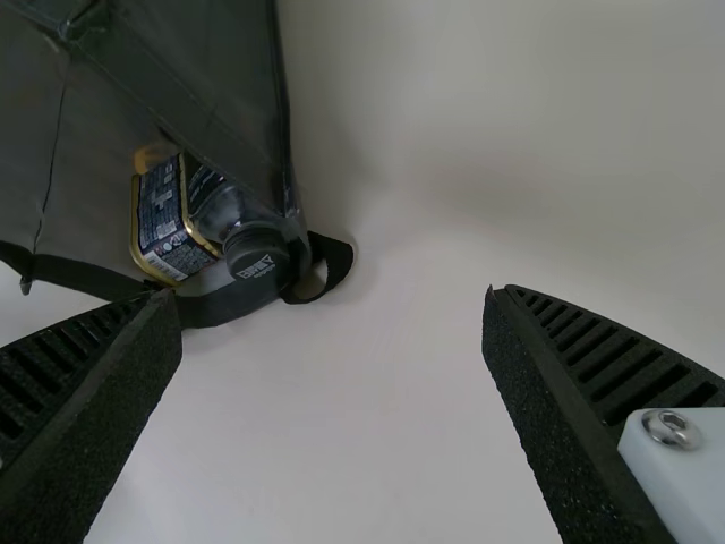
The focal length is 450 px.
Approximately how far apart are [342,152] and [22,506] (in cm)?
30.9

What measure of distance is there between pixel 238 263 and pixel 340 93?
0.17 meters

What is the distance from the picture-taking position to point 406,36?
0.35 m

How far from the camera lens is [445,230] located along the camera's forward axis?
291mm

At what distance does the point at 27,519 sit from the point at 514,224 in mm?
262

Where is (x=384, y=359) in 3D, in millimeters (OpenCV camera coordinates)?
(14, 56, 282)

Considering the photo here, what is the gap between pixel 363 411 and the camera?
10.95 inches

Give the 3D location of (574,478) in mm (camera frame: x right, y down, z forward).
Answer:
(32, 32, 67)

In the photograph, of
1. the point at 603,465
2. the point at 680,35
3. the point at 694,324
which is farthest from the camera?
the point at 680,35

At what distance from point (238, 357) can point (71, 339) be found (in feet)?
0.81

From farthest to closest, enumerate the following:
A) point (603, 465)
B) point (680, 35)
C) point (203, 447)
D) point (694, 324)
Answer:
1. point (203, 447)
2. point (680, 35)
3. point (694, 324)
4. point (603, 465)

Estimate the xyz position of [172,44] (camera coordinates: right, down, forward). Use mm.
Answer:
(-90, -107, 207)

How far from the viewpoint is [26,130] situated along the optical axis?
38.0cm

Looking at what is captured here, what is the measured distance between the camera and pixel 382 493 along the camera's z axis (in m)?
0.26

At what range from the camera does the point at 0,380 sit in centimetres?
7.7

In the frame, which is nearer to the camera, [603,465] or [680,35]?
[603,465]

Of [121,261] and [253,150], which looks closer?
[253,150]

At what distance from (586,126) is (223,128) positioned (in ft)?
0.70

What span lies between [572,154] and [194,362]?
30.3cm

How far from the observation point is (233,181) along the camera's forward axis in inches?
8.89

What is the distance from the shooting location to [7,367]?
7.8 cm

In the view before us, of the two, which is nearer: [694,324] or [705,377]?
[705,377]

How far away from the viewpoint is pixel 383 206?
1.030 ft
